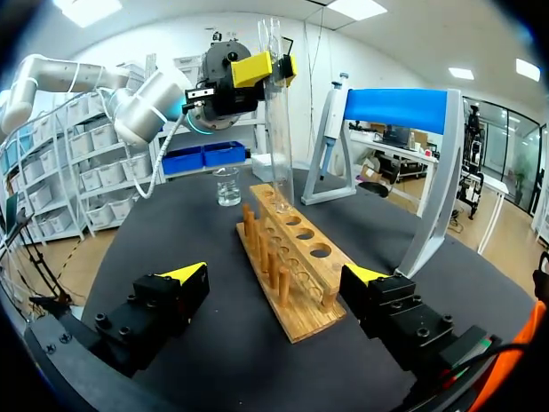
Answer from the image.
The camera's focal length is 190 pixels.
Prompt: Compared with the blue stand seen at column 397, row 107, is the spot at column 385, row 79 closer to the camera? (Y/N)
Response: N.

Prompt: Let me know the depth of the spot at column 375, row 83. Round it. Write numbers in words.
Response: Two hundred sixty centimetres.

Prompt: What distance separates the pipette seen at column 333, row 126 from the camera? Round it. Write numbers in words.
Response: Thirty-two centimetres.

Prompt: What is the depth value of the spot at column 207, row 215? Round it. Write numbers in words.
Response: Forty-one centimetres.

